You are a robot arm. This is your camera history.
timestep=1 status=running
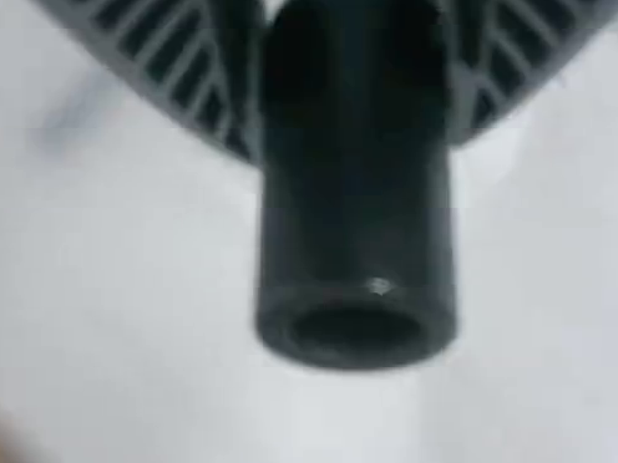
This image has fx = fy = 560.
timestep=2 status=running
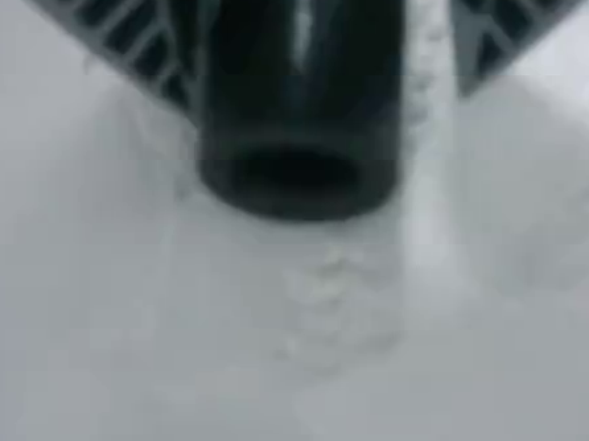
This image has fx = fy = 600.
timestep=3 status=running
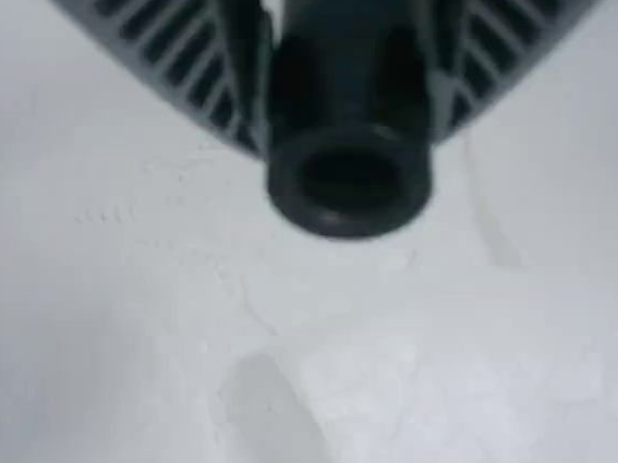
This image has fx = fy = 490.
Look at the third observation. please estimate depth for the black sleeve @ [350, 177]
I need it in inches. 3.6
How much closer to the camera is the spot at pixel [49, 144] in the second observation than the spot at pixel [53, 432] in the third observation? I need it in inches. 5.9
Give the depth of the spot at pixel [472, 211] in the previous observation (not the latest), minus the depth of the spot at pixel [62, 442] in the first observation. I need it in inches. -3.8
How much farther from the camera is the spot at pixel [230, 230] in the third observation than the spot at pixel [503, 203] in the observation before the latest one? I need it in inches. 4.6
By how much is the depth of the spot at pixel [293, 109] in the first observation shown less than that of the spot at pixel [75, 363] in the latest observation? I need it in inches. 6.4
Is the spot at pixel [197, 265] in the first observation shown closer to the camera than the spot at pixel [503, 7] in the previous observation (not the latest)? no
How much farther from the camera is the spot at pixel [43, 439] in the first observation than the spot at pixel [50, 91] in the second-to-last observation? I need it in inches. 3.7
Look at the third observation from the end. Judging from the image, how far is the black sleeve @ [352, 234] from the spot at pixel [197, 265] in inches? 5.2
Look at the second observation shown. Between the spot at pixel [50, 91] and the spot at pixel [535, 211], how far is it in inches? 3.8
